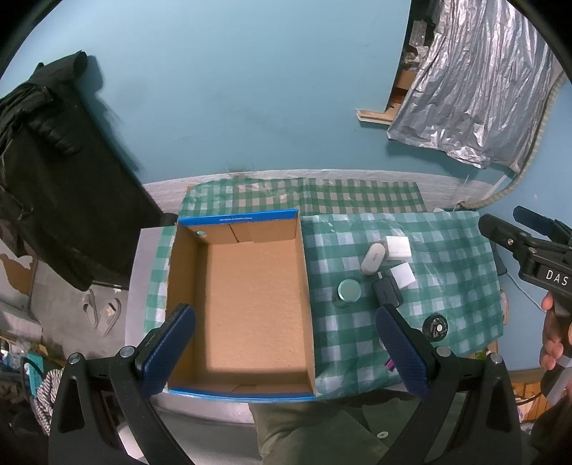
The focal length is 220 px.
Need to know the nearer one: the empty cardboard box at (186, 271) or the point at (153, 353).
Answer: Out of the empty cardboard box at (186, 271) and the point at (153, 353), closest to the camera is the point at (153, 353).
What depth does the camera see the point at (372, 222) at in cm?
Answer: The photo places the point at (372, 222) at a depth of 49 cm.
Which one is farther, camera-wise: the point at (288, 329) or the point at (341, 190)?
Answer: Between the point at (341, 190) and the point at (288, 329), the one that lies farther from the camera is the point at (341, 190).
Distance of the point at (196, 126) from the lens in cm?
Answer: In this image, the depth of the point at (196, 126) is roughly 70 cm.
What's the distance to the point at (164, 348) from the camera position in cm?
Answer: In this image, the depth of the point at (164, 348) is roughly 8 cm.
